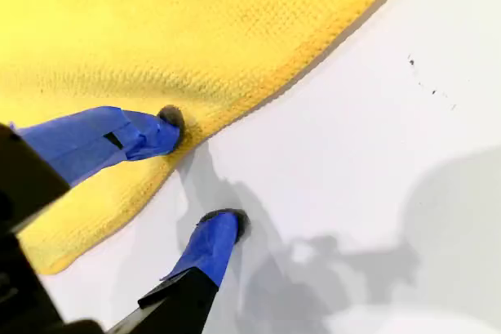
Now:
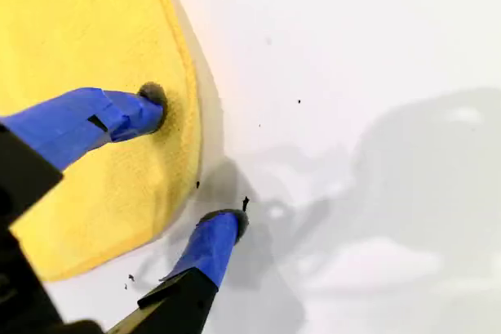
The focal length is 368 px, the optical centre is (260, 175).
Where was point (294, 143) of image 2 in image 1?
out of view
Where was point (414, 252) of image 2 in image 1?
out of view
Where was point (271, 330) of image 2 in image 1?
out of view
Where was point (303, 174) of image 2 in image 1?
out of view
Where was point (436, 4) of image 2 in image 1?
out of view
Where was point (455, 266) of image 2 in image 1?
out of view
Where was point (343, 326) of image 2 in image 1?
out of view
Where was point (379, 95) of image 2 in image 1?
out of view
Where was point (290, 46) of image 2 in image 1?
out of view
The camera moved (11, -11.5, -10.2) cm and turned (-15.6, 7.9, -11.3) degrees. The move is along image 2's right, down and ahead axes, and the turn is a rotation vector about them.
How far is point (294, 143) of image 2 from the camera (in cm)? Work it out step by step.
Same point in image 1: out of view, so can't triangulate
Depth ≈ 14.3 cm
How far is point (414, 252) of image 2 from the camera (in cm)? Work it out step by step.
Same point in image 1: out of view, so can't triangulate
Depth ≈ 13.6 cm
